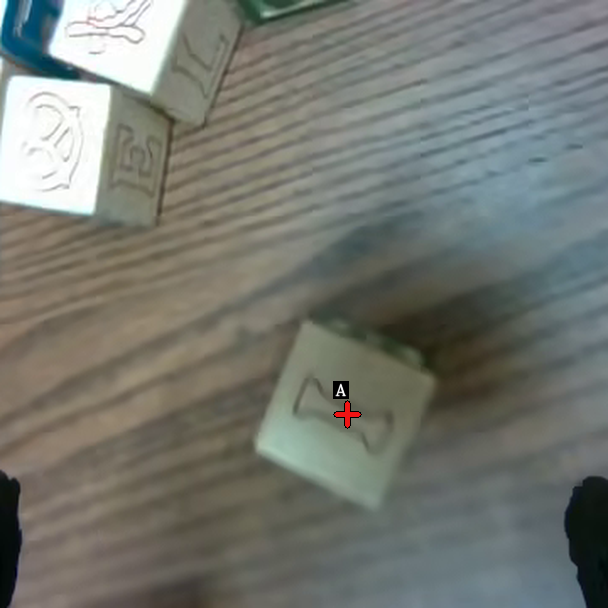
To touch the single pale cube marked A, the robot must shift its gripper 0.8 cm to the right, 0.3 cm up and 2.1 cm forward.
